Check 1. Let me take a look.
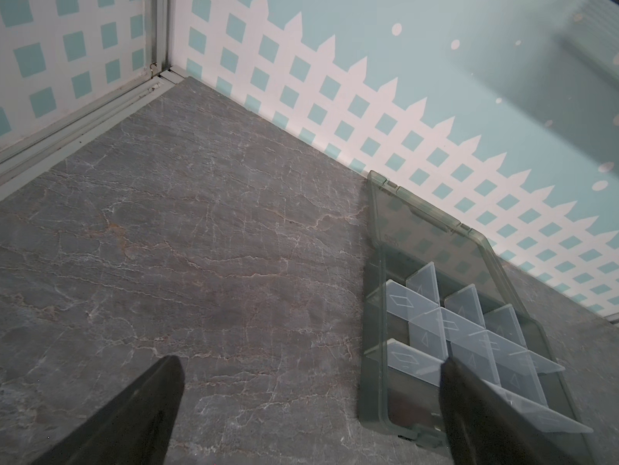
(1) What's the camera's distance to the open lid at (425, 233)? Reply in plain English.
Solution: The open lid at (425, 233) sits about 50 cm away.
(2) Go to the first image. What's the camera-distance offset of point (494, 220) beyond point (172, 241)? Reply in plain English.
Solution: 29 cm farther.
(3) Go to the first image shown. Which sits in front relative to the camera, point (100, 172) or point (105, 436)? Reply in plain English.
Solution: That would be point (105, 436).
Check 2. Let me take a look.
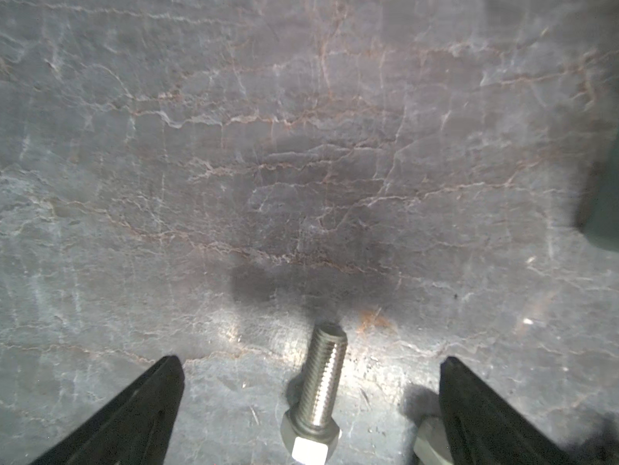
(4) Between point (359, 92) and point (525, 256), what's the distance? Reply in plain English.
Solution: 11 cm
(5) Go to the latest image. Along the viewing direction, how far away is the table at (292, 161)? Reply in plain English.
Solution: The camera is 12 cm from the table at (292, 161).
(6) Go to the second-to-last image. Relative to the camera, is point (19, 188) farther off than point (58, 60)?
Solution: no
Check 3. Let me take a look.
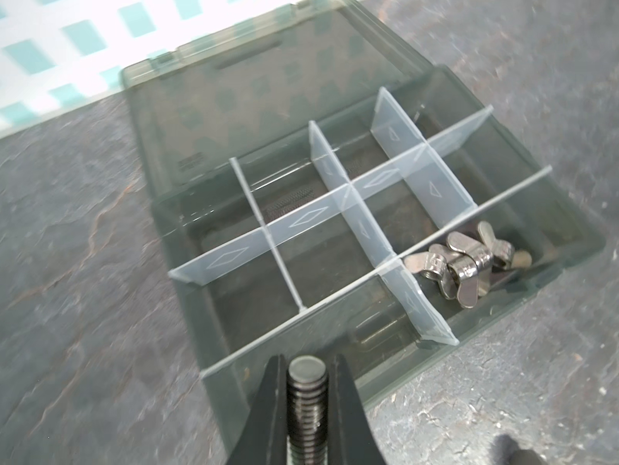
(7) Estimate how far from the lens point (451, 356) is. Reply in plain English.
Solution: Close to 21 cm.
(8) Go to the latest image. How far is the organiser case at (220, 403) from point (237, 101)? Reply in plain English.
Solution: Roughly 28 cm in a straight line.
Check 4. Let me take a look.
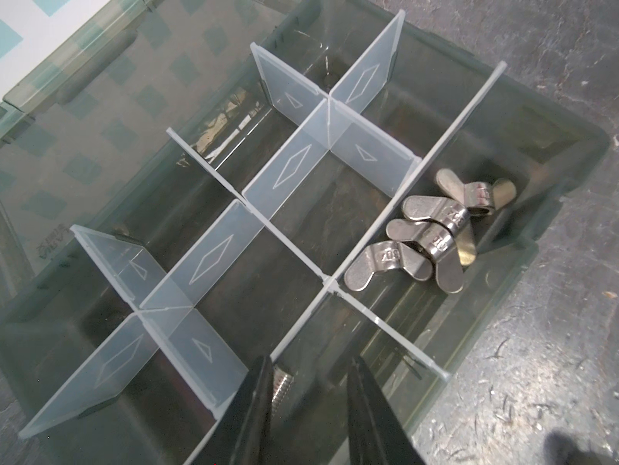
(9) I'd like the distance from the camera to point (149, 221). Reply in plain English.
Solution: Maybe 19 cm.
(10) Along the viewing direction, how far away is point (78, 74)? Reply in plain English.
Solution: Maybe 25 cm.
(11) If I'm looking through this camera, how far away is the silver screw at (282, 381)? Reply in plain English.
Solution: The silver screw at (282, 381) sits about 16 cm away.
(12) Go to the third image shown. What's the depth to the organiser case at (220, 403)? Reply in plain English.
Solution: Approximately 17 cm.
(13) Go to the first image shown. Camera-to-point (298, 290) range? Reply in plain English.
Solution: Its depth is about 31 cm.
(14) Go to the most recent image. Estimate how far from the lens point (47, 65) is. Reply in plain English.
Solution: 25 cm from the camera.
